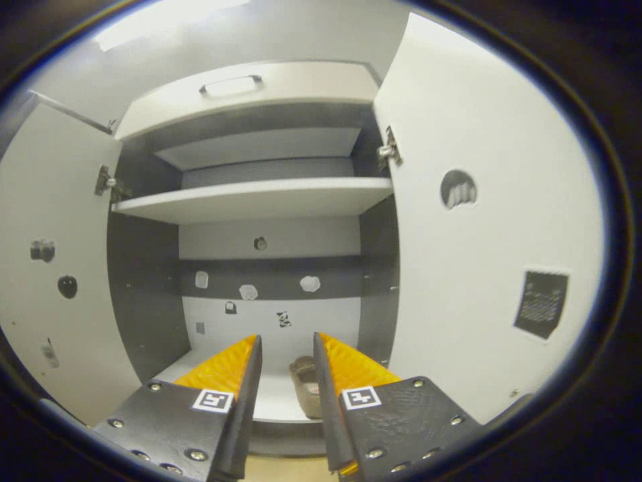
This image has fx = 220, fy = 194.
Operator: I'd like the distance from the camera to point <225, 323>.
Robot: 485 millimeters
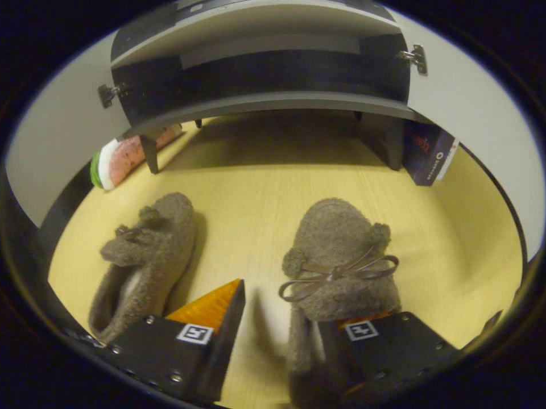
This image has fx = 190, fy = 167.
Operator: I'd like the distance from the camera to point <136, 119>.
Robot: 228 millimeters
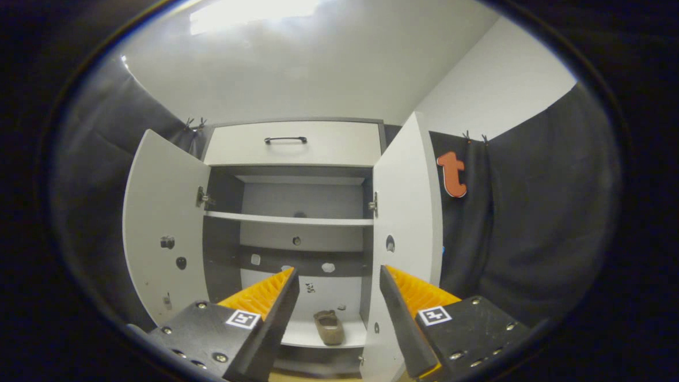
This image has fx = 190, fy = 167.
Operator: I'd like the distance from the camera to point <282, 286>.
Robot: 109 millimeters
